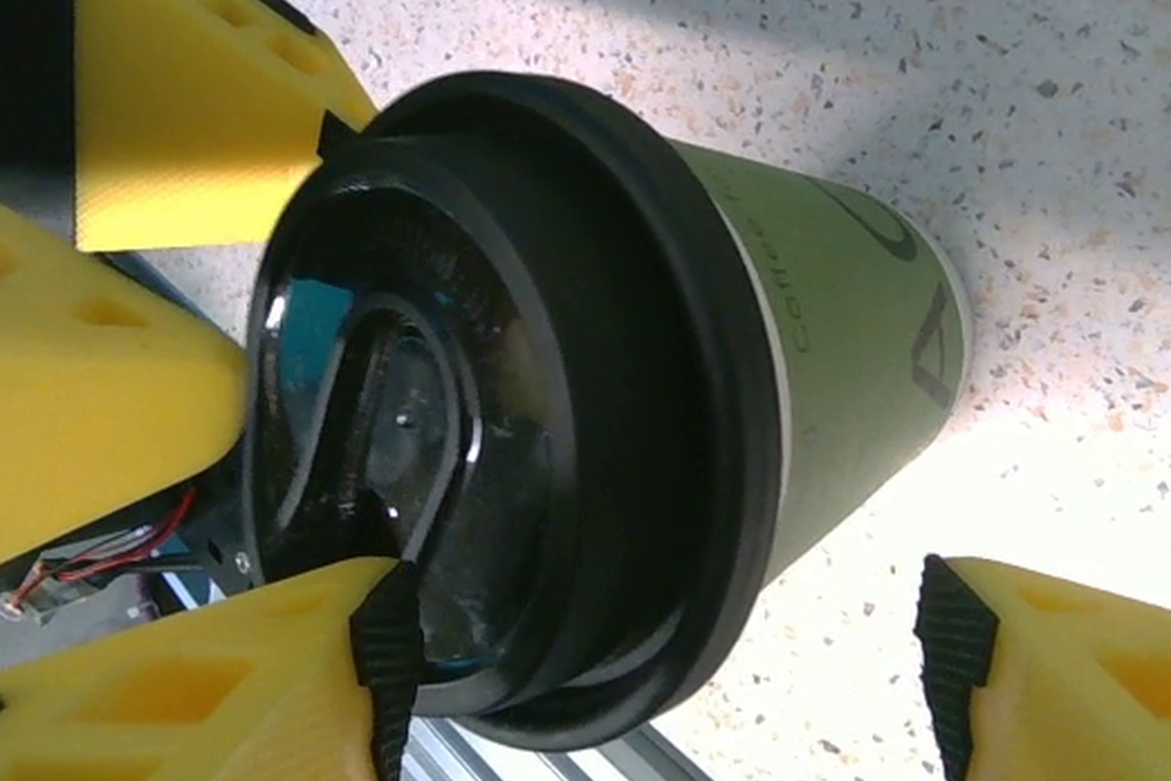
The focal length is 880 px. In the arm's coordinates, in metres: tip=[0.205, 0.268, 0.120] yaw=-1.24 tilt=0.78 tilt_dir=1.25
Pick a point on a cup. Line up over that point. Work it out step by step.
Cup: at (831, 333)
Spot straight below the gripper: (666, 600)
Offset right in the picture ≈ 0.003 m
Offset up in the picture ≈ 0.027 m
Picture right, in the arm's axes = (cos(yaw), sin(yaw)) = (cos(-1.24), sin(-1.24)) = (0.325, -0.946)
Picture up, in the arm's axes = (-sin(yaw), cos(yaw)) = (0.946, 0.325)
Move = offset right × picture right + offset up × picture up = 0.003 × (0.325, -0.946) + 0.027 × (0.946, 0.325) = (0.027, 0.006) m
Target = tip + move = (0.205, 0.268) + (0.027, 0.006) = (0.232, 0.274) m
Distance to move = √(0.027² + 0.006²) = 0.028 m
Lined up already (within 0.02 m)? 0.028 ≥ 0.02, so no
